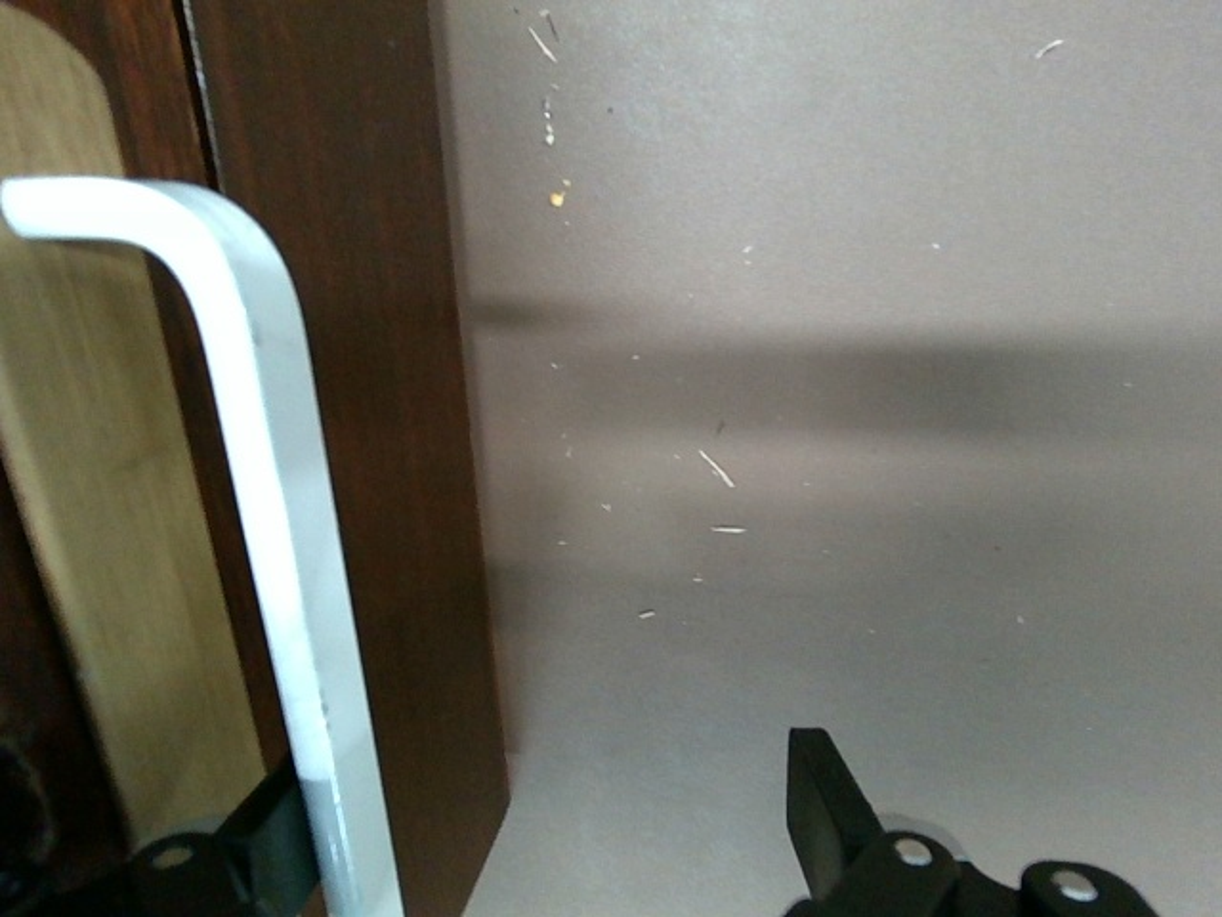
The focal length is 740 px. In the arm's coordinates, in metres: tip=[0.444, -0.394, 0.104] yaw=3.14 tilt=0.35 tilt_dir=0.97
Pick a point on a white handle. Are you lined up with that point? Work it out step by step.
White handle: pixel (231, 272)
Spot straight below the gripper: (651, 525)
Offset right in the picture: about -0.035 m
Offset up in the picture: about 0.107 m
Picture right, in the arm's axes = (cos(yaw), sin(yaw)) = (cos(3.14), sin(3.14)) = (-1.000, 0.002)
Picture up, in the arm's axes = (-sin(yaw), cos(yaw)) = (-0.002, -1.000)
Move = offset right * picture right + offset up * picture up = -0.035 * (-1.000, 0.002) + 0.107 * (-0.002, -1.000) = (0.035, -0.107) m
Goal = tip + move = (0.444, -0.394) + (0.035, -0.107) = (0.479, -0.501) m
Length of the move = sqrt(0.035^2 + (-0.107)^2) = 0.113 m
Lined up (within 0.02 m)? 0.113 >= 0.02, so no
